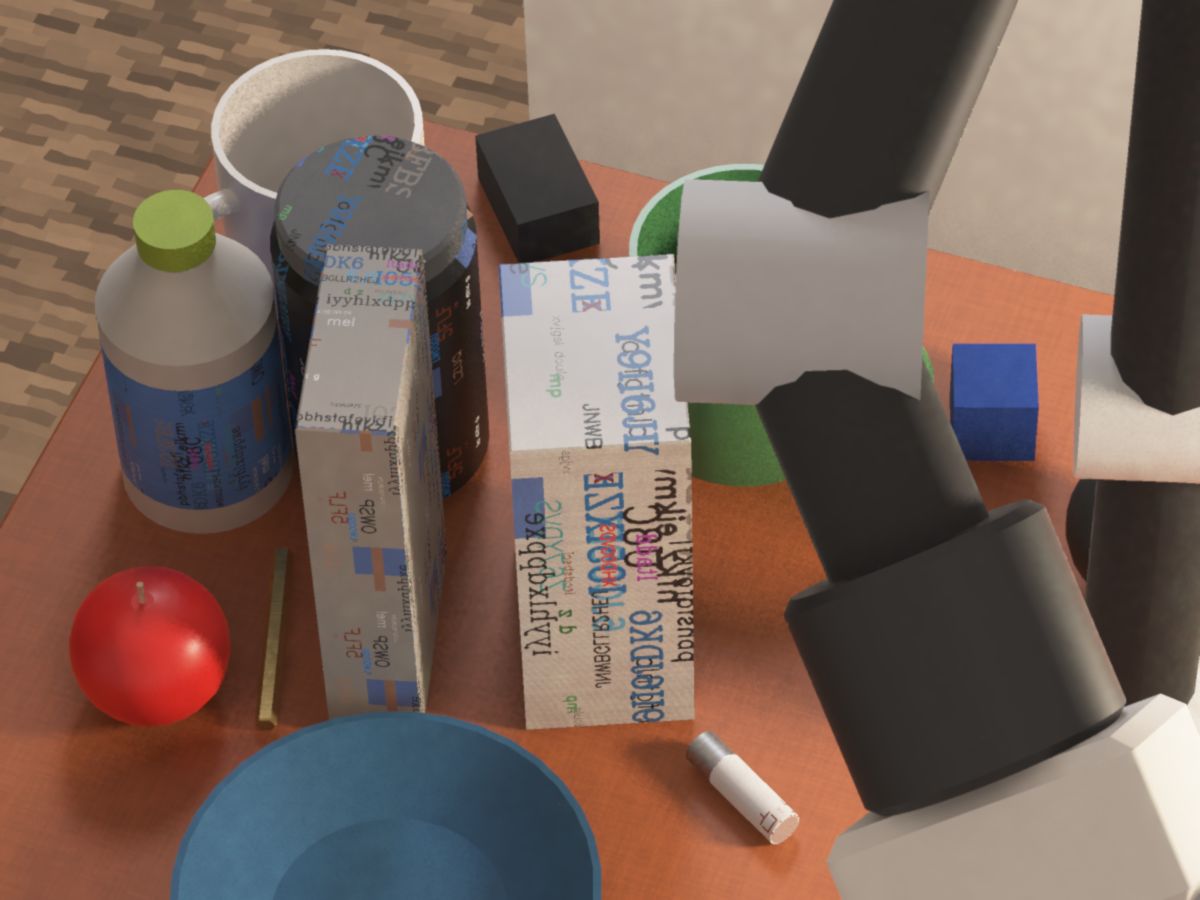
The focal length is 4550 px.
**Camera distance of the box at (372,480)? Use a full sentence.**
The camera sees the box at (372,480) at a depth of 5.3 ft.

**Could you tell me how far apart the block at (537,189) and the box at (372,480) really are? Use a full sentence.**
Between the block at (537,189) and the box at (372,480), the distance is 1.0 ft.

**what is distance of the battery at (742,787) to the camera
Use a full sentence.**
The camera is separated from the battery at (742,787) by 5.6 ft.

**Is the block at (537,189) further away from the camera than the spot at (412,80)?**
No

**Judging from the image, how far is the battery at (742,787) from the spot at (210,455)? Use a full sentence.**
The segment joining the battery at (742,787) and the spot at (210,455) has a length of 0.8 ft.

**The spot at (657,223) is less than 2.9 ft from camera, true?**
No

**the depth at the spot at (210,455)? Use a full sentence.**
The z-distance from the camera to the spot at (210,455) is 5.8 ft.

